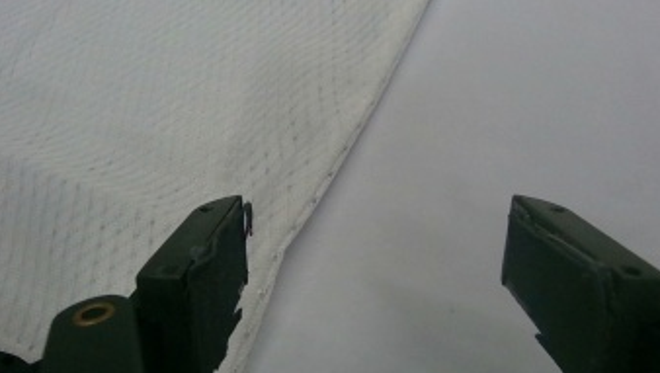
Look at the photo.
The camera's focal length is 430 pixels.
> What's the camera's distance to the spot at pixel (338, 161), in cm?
Looks like 18.1 centimetres.
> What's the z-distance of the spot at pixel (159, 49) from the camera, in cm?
About 22.3 centimetres.
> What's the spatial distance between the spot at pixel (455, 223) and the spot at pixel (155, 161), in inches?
Around 5.1 inches.
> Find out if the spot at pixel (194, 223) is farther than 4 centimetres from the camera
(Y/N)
Y
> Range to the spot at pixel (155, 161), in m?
Its depth is about 0.188 metres.
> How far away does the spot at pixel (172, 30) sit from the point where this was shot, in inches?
It's roughly 9.0 inches from the lens.
